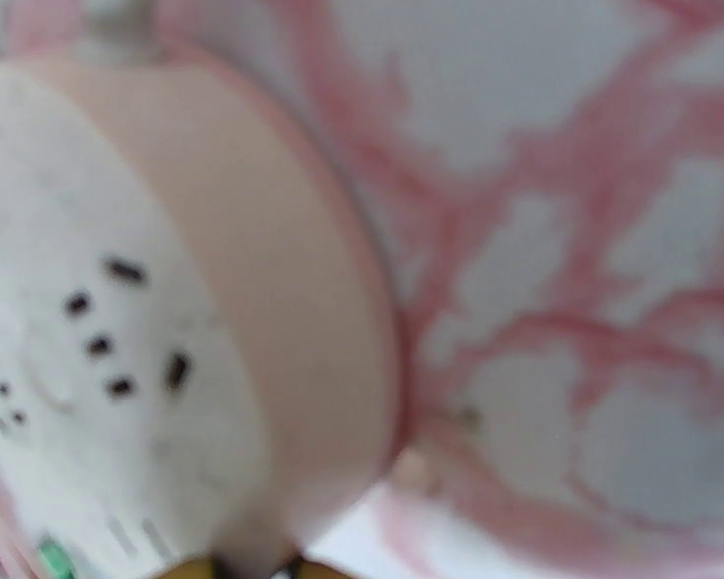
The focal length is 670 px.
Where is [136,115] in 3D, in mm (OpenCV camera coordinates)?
(-27, -21, 74)

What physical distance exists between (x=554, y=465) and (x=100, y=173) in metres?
0.07

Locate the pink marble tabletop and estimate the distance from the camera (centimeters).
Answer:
(604, 140), 6.6 centimeters

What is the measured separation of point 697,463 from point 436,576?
53mm

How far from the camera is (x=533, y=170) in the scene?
0.236 ft

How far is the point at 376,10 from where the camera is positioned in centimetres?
7.4

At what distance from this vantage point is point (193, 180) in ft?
0.24

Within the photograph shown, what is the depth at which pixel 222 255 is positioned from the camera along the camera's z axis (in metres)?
0.07

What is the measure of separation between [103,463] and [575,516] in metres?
0.07

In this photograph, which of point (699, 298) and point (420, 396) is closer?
point (699, 298)

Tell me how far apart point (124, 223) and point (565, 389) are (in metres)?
0.06

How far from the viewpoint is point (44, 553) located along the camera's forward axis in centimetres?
22.1

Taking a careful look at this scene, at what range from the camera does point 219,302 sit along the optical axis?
0.07 metres

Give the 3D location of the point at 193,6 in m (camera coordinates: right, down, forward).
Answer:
(-0.024, -0.042, 0.088)

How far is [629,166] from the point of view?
0.07 metres

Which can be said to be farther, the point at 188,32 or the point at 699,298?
the point at 188,32

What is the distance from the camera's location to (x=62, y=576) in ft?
0.71
